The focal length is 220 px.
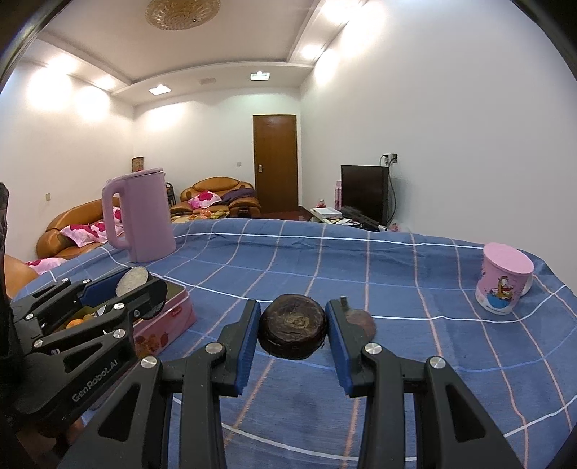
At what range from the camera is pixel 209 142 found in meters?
3.824

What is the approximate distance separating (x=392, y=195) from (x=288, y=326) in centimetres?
172.3

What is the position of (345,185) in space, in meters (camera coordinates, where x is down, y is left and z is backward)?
(-0.616, -0.532, -2.073)

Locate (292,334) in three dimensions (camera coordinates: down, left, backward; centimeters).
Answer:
(4.2, -0.1, -10.2)

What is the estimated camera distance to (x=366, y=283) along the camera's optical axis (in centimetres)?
34.4

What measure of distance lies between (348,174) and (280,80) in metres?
3.061

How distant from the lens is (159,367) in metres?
0.064

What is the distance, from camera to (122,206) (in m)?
0.398

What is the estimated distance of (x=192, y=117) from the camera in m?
3.572

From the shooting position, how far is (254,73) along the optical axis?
303.6cm

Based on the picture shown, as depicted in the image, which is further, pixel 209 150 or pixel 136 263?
pixel 209 150

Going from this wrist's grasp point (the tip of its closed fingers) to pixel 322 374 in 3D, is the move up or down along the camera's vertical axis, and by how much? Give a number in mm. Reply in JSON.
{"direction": "down", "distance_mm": 84}

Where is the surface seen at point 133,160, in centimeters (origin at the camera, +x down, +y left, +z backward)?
(-182.2, 326.7, -348.4)

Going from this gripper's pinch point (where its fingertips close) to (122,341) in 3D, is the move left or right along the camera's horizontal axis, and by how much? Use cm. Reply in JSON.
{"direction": "left", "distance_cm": 8.1}

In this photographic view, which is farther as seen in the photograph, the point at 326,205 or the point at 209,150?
the point at 209,150

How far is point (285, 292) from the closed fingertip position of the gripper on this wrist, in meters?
0.205

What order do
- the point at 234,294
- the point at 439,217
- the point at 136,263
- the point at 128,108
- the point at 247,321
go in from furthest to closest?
the point at 128,108
the point at 439,217
the point at 136,263
the point at 234,294
the point at 247,321

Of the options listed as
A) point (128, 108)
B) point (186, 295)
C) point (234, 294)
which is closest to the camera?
point (186, 295)

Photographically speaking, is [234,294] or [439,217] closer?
[234,294]

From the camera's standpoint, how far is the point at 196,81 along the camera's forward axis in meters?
2.965

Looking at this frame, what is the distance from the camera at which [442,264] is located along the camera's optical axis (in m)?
0.331

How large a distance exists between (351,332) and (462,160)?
4.182 ft

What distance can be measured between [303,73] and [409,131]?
306.0cm

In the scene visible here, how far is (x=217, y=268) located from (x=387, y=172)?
1441 millimetres

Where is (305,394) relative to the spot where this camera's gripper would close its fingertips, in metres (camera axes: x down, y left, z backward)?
(0.093, -0.012, -0.036)

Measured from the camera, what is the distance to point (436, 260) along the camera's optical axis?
33.8 centimetres

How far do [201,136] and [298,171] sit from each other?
7.103 ft
